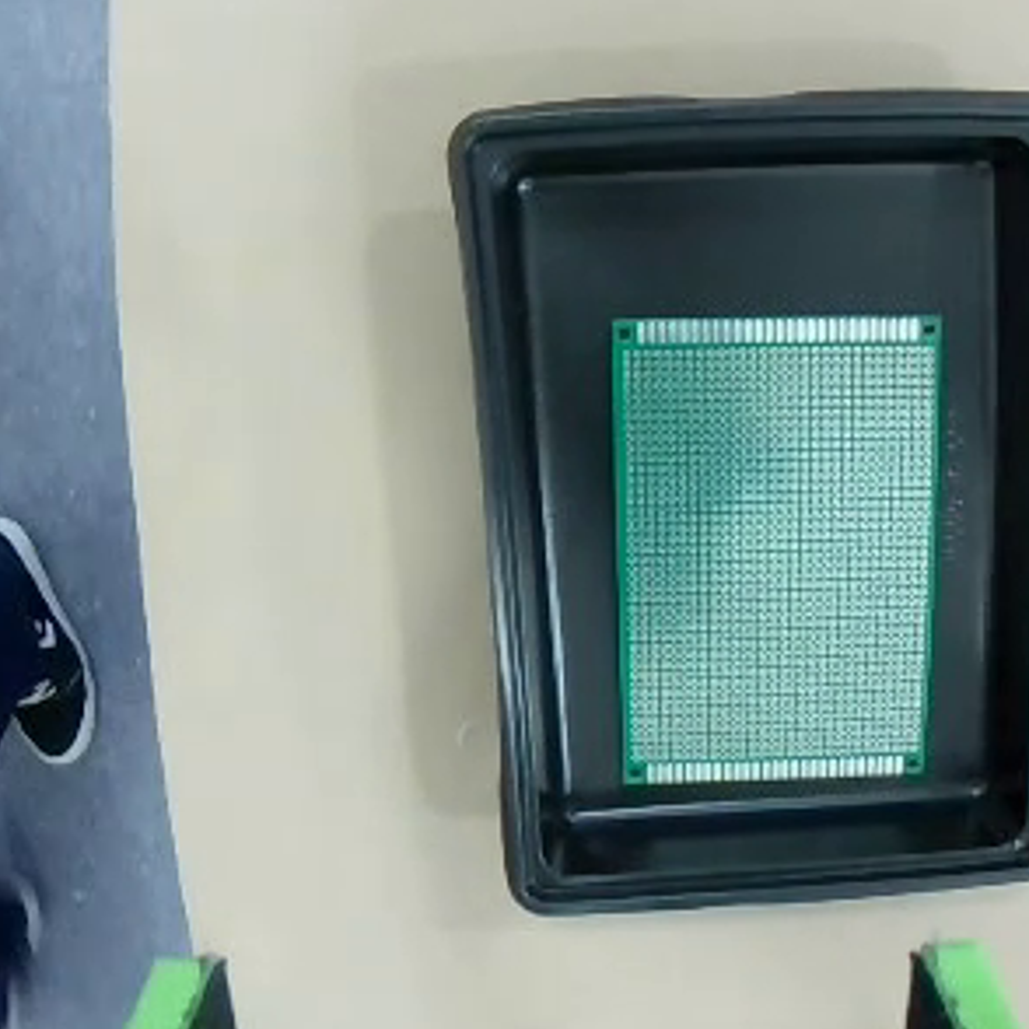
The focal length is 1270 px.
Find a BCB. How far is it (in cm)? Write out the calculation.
Pixel: (775, 544)
Endpoints: (777, 320), (777, 782)
Size in pixels = 782 − 320 = 462 px
True size ≈ 11.9 cm
Depth = focal length × true size / size in pixels = 1270 × 11.9 / 462 = 32.7 cm
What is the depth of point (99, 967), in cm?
138.5
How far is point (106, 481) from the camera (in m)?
1.198
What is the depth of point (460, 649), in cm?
32.1
